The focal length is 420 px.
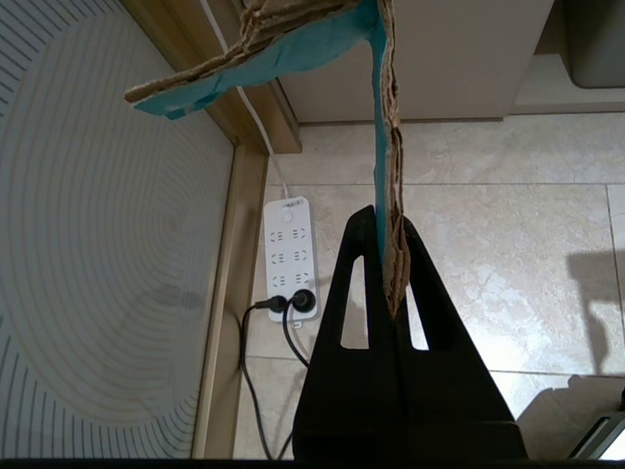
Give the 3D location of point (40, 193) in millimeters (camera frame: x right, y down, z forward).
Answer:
(-229, -35, 373)

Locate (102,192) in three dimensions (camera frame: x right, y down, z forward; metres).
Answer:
(-0.212, -0.042, 0.443)

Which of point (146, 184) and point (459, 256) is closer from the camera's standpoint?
point (146, 184)

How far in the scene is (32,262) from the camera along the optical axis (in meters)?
0.36

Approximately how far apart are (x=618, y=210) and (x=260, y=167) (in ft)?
2.11

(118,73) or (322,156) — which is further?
(322,156)

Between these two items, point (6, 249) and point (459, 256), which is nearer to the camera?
point (6, 249)

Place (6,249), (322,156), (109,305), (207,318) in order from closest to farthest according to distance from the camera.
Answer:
(6,249) → (109,305) → (207,318) → (322,156)

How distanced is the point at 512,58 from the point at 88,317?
0.65 metres

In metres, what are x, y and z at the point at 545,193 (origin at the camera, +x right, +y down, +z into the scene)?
(0.412, -0.073, 0.723)

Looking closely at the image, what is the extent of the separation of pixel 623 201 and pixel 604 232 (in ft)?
0.22

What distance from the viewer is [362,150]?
0.82 metres

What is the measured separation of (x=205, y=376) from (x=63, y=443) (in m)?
0.26

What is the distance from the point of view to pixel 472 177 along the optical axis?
2.491 feet

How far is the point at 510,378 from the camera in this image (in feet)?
2.14

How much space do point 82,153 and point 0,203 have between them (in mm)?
96

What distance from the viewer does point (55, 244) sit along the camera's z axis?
1.267ft

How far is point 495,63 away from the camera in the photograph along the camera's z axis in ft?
2.06

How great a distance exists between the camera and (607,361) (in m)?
0.63

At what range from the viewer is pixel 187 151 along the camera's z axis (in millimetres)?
599

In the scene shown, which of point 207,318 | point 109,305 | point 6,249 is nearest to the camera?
point 6,249

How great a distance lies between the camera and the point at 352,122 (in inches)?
32.76

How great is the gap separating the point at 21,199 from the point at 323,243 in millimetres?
500
